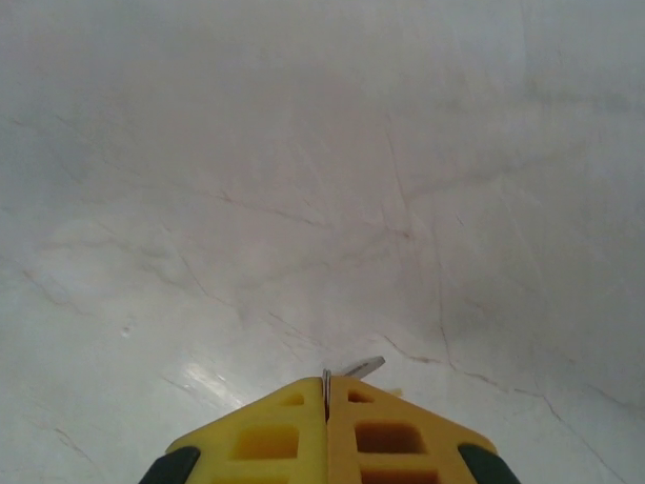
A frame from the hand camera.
[INFO] point <200, 34> camera range: 24.5 centimeters
[INFO] distance from camera to point <587, 225>: 16.2 centimeters
[INFO] point <557, 144> camera range: 17.1 centimeters
[INFO] real distance point <200, 34> to point <159, 389>: 20.4 centimeters
[INFO] measured depth of point <277, 55>: 22.5 centimeters
[INFO] estimated depth of point <159, 389>: 21.4 centimeters
[INFO] Distance (point <557, 144>, point <277, 55>): 14.6 centimeters
[INFO] spatial distance point <308, 240> to point <587, 225>: 11.8 centimeters
